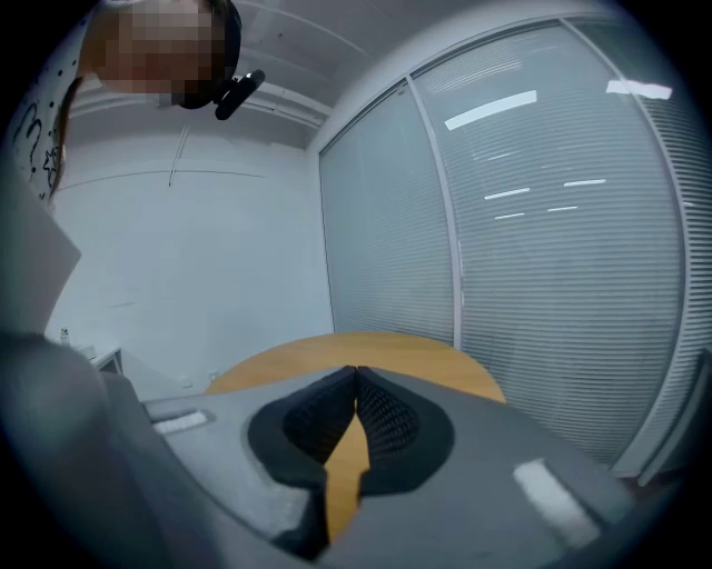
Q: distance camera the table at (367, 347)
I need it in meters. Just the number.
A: 0.792
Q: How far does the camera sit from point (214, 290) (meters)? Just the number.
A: 1.143
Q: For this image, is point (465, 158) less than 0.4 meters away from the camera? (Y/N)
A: N
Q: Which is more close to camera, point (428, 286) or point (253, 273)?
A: point (428, 286)
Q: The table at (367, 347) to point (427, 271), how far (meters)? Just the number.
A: 0.494
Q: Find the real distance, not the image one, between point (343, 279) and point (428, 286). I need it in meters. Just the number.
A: 0.730
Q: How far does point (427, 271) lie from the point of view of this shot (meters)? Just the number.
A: 0.837
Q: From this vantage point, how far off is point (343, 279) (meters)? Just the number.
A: 1.380
